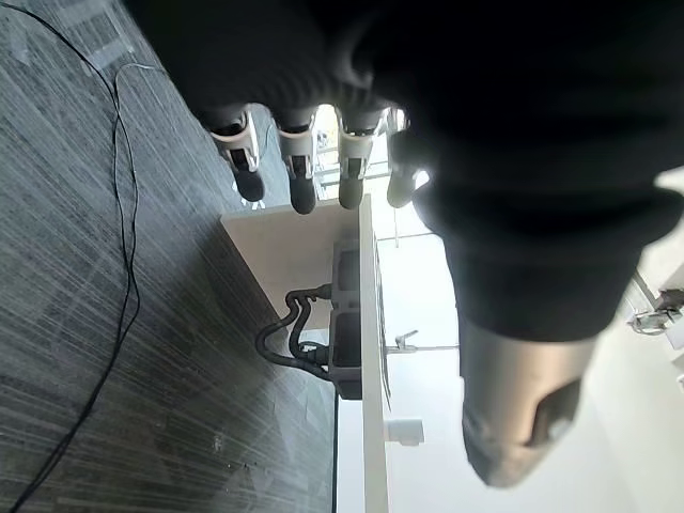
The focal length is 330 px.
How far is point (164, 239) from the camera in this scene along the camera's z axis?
1176 mm

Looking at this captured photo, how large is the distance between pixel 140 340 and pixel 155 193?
502 mm

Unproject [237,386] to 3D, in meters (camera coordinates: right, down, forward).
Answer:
(-0.529, 0.530, 1.590)

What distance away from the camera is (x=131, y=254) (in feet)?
3.35

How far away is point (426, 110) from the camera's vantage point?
0.06 metres

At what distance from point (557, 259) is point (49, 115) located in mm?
1130

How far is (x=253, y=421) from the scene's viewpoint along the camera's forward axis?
171.8cm

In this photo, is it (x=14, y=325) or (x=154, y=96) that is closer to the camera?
(x=14, y=325)

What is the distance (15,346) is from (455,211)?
3.140 feet

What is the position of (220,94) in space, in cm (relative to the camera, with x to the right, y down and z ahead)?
(-3.2, -4.5, 8.3)

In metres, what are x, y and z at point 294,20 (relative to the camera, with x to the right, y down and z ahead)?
(-0.011, -0.051, 0.067)

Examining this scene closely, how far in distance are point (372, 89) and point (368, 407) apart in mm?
926

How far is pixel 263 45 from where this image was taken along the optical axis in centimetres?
7.1

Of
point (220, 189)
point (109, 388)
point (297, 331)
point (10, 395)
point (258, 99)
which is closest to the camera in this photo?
point (258, 99)

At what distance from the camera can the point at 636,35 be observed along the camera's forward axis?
36mm

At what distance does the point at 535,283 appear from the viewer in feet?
0.22

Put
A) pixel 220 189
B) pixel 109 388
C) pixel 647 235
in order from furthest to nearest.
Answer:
pixel 220 189 > pixel 109 388 > pixel 647 235

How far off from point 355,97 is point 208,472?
1568mm

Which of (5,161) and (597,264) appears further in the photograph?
(5,161)

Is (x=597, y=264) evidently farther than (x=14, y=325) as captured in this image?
No

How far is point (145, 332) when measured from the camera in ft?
3.44

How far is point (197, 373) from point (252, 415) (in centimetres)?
55.4

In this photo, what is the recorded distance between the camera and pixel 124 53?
105.8 cm
